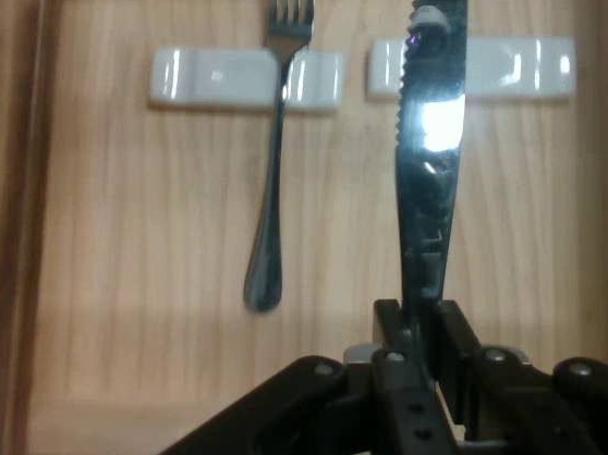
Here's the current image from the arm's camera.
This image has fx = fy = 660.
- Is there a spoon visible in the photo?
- No, there is no spoon visible in the photo.
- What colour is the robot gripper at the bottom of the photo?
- The gripper is black.
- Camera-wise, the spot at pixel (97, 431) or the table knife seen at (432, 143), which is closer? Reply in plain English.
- The table knife seen at (432, 143) is nearer the lens.
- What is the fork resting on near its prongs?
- The fork is resting on a shiny white block.
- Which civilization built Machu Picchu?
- Machu Picchu was built by the Inca.
